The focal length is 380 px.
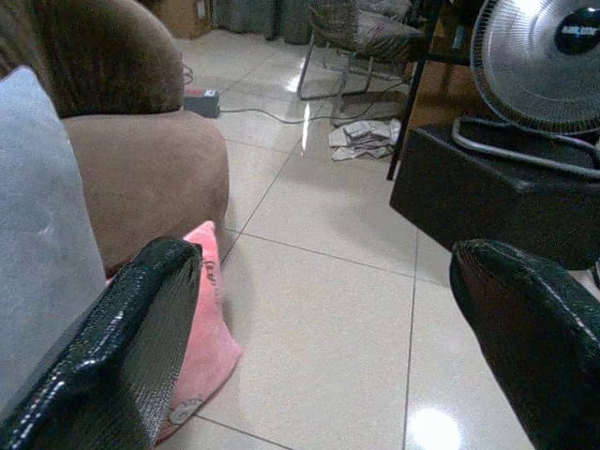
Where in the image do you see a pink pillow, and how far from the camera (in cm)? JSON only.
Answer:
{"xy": [202, 319], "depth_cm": 64.1}

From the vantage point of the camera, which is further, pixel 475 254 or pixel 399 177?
pixel 399 177

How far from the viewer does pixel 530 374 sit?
7.3 cm

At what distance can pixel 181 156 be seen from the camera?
2.640ft

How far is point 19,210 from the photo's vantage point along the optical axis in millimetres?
240

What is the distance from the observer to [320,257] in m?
1.161

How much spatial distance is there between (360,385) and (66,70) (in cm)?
102.2

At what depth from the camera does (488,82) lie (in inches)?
40.28

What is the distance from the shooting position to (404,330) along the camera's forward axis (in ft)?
3.205

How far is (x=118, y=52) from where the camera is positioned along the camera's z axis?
92.6cm

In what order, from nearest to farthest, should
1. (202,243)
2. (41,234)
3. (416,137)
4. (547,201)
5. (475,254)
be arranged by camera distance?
(475,254)
(41,234)
(202,243)
(547,201)
(416,137)

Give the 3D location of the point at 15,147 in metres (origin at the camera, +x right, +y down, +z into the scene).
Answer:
(-0.185, -0.048, 0.251)

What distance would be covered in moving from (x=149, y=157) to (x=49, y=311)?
0.596m

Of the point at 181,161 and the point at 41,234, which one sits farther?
the point at 181,161

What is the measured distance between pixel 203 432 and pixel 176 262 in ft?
2.676

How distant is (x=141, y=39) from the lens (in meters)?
0.919

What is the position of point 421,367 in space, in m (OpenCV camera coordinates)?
(0.289, 0.346, 0.903)

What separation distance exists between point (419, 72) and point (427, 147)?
0.953 ft
